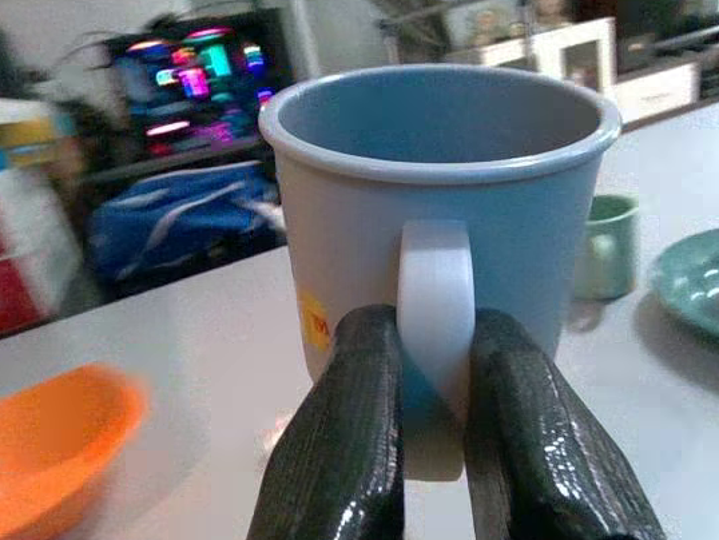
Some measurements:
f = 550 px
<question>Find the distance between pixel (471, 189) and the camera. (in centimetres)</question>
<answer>~9.5 centimetres</answer>
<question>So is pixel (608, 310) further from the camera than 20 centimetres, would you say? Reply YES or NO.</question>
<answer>YES</answer>
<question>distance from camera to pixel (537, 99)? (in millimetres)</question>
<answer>~139 millimetres</answer>
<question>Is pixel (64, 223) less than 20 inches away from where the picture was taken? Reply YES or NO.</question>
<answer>NO</answer>
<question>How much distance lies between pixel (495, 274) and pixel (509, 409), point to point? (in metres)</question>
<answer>~0.045 metres</answer>
